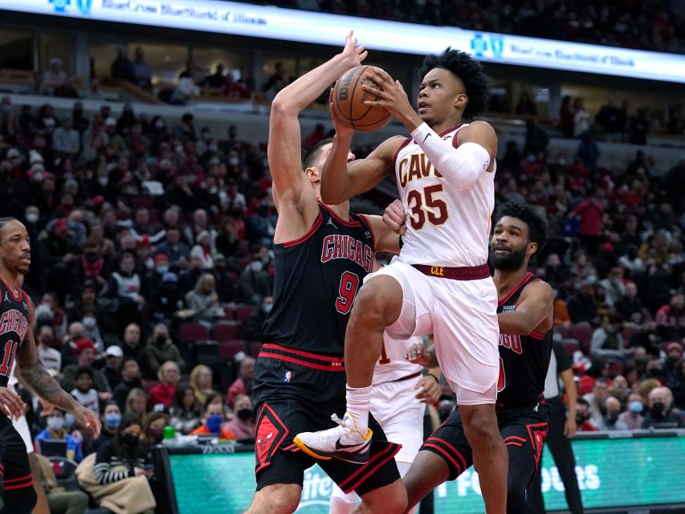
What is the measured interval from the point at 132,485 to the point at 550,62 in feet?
73.0

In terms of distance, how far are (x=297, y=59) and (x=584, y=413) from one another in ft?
59.8

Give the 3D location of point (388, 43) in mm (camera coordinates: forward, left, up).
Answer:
(26253, -1142, 5320)

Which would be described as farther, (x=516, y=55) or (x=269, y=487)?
(x=516, y=55)

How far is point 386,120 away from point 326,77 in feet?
1.29

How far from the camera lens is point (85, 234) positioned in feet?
52.8

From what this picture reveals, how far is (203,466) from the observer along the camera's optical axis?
29.7 feet

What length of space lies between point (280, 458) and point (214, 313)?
10.9 m

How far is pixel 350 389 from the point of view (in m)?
5.04

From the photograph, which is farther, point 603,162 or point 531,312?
point 603,162

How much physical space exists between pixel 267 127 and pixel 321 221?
2013 cm

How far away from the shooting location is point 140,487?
9.28 m

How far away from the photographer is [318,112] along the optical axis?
27.0 m

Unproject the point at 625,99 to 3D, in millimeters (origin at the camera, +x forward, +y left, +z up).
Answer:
(33305, -8941, 4966)

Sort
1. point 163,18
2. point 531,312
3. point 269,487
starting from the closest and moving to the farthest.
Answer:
point 269,487 → point 531,312 → point 163,18

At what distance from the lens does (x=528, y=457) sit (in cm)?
635

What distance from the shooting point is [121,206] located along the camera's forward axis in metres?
17.6

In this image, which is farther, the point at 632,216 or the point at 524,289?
the point at 632,216

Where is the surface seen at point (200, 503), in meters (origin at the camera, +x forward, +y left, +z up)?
(9.00, 1.22, -2.11)

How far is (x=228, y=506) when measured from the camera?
9099 millimetres

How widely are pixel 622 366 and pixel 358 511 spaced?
493 inches

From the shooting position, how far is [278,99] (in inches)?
212

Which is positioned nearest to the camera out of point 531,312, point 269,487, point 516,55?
point 269,487
